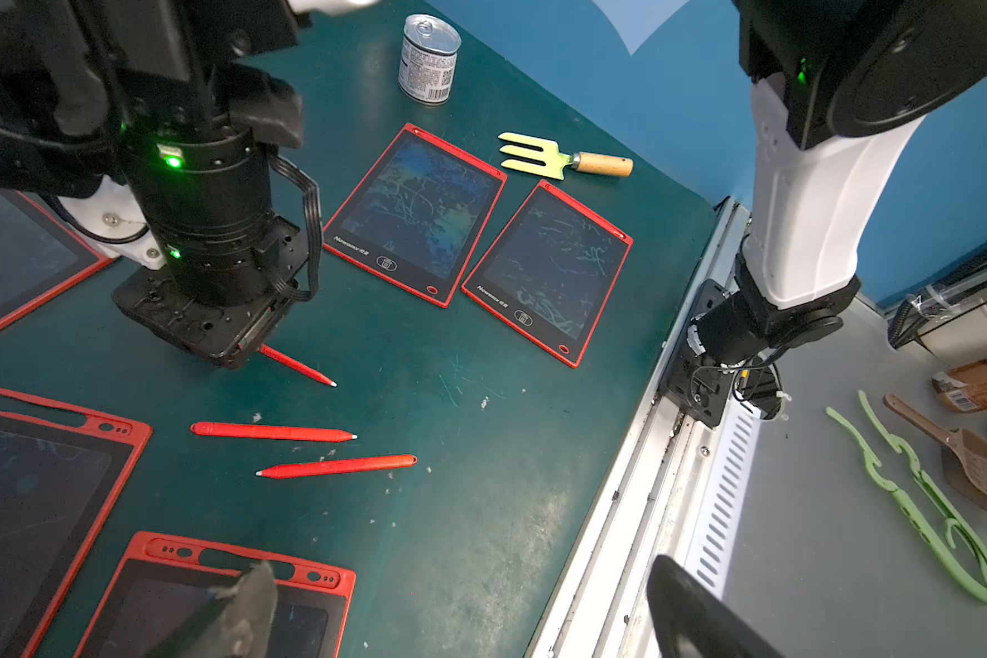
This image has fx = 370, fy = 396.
[INFO] L/R offset from the gripper to the writing tablet located at <19, 492>: 27.2 centimetres to the left
[INFO] gripper advance needed to reach the writing tablet located at <19, 492>: 10.7 centimetres
